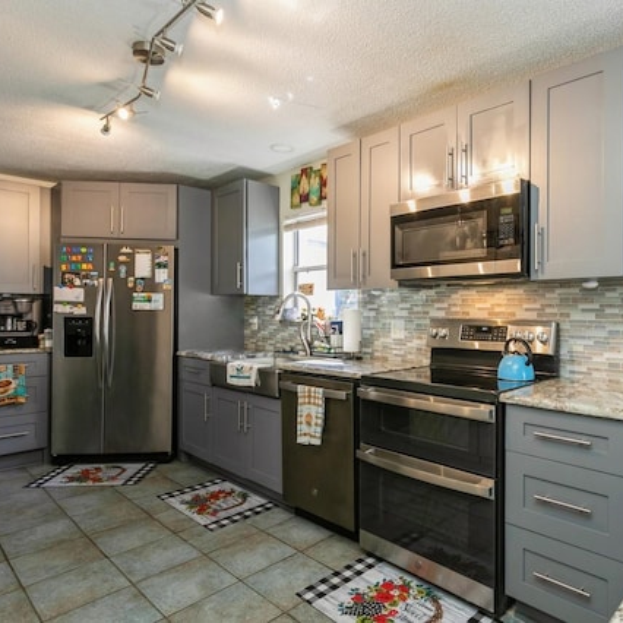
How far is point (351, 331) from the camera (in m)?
3.223
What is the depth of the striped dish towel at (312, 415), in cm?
261.7
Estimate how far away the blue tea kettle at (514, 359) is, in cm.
219.5
